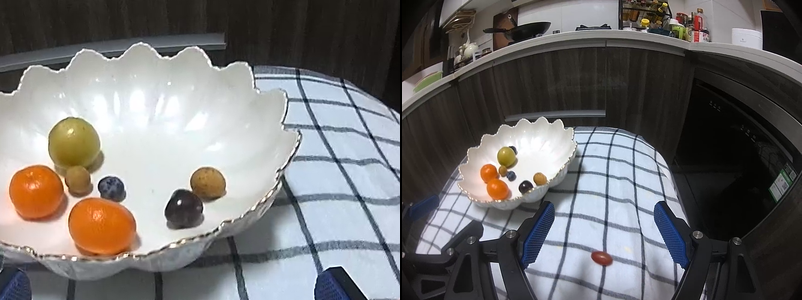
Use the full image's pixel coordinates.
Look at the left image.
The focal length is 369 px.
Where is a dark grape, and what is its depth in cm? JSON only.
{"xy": [183, 208], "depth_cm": 26.3}
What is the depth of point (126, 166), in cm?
33.2
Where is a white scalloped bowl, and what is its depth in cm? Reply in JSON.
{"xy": [225, 114], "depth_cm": 35.1}
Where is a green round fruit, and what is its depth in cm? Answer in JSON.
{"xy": [74, 141], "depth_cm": 30.6}
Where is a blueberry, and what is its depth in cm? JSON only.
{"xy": [111, 187], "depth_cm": 29.1}
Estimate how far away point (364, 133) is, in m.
0.355
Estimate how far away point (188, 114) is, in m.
0.376
